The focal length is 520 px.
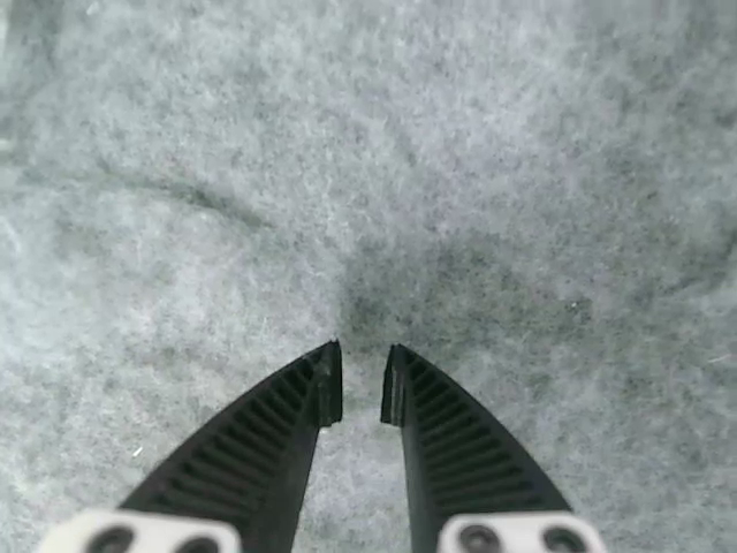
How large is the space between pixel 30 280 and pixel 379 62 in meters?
0.098

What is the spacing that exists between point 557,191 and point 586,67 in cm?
2.7

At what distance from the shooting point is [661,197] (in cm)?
12.0

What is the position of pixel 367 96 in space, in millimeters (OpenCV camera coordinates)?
(-3, -41, 116)

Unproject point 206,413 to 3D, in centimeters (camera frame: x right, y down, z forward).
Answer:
(-4.5, 3.5, 13.4)

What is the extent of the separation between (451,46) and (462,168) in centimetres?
2.6

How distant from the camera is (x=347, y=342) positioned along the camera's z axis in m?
0.129

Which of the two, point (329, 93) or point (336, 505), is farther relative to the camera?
point (336, 505)

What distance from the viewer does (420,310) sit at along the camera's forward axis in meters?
0.127

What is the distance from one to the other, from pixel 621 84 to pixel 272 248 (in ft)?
0.285

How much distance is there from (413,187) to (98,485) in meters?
0.115

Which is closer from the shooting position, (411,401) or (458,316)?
(411,401)

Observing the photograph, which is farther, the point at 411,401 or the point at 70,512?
the point at 70,512

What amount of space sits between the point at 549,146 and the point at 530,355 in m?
0.050

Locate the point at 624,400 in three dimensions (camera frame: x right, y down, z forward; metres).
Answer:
(0.061, 0.031, 0.130)

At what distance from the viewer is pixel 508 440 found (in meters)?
0.093

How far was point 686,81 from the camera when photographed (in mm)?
114

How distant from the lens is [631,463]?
134 mm

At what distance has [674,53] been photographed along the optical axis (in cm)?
11.3

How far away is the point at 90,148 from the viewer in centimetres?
11.9

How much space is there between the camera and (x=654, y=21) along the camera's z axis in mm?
112
